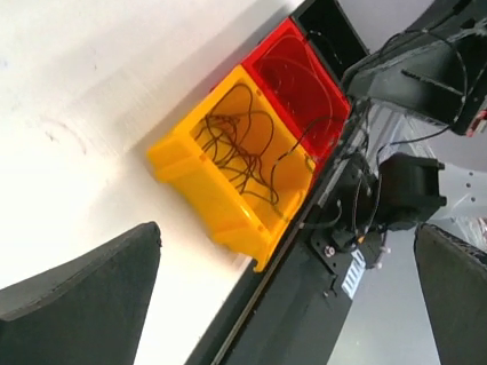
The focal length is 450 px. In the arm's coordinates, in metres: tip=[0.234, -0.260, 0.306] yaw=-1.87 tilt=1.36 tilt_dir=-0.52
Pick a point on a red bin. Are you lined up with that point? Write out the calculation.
Red bin: at (317, 60)
Going straight down, the gripper lands at: (18, 301)
Offset right in the image ≈ 0.250 m
Offset up in the image ≈ 0.306 m
Image right, in the arm's axes = (cos(yaw), sin(yaw)) = (cos(-1.87), sin(-1.87)) = (-0.295, -0.956)
Image up, in the arm's axes = (-sin(yaw), cos(yaw)) = (0.956, -0.295)
Move = offset right × image right + offset up × image up = 0.250 × (-0.295, -0.956) + 0.306 × (0.956, -0.295) = (0.219, -0.329) m
New position = tip + move = (0.234, -0.260) + (0.219, -0.329) = (0.453, -0.589) m
Distance to move = √(0.219² + (-0.329)²) = 0.395 m
Lined up (within 0.02 m)? 0.395 ≥ 0.02, so no
